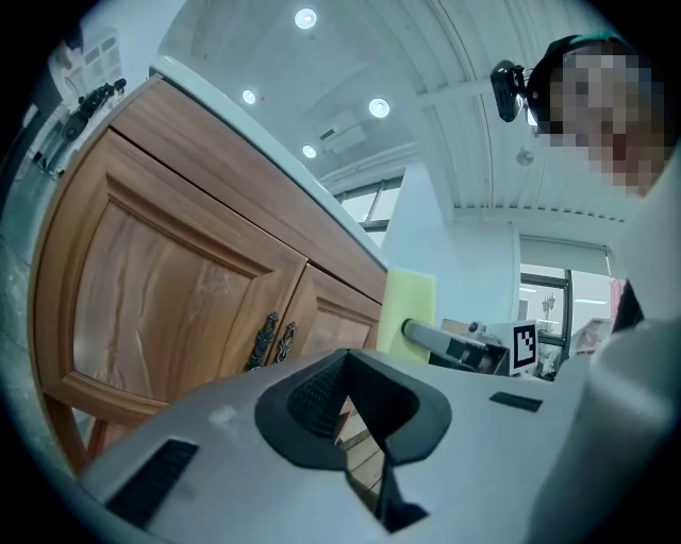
Operator: What distance is point (363,222) from the camera at? Roughly is fine.
Robot: 4.3 m
Operator: What distance is point (453,197) from the camera at? Roughly is fine.
Robot: 2.2 m
Operator: What distance is the cloth at (409,308) from the camera at? Roughly is fine.
Robot: 0.2 m
